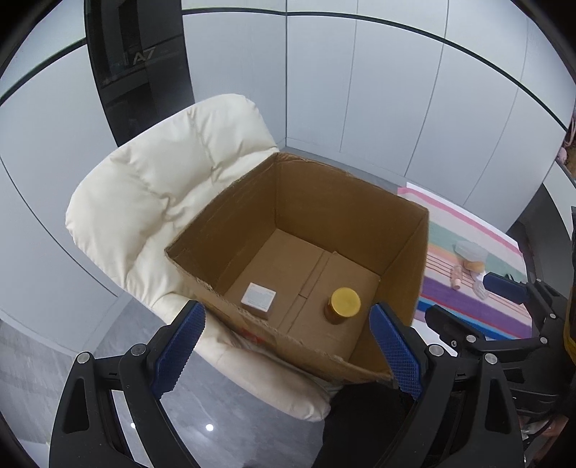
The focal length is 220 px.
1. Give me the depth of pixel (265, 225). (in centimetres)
About 49.5 cm from the camera.
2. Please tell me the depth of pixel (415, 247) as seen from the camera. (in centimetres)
Looks like 31.3 cm.
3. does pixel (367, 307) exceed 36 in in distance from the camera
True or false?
false
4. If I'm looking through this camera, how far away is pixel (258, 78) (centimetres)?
Depth: 95.5 cm.
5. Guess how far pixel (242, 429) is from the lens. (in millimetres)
Approximately 562 mm.
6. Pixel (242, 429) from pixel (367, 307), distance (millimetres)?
It's about 622 mm.
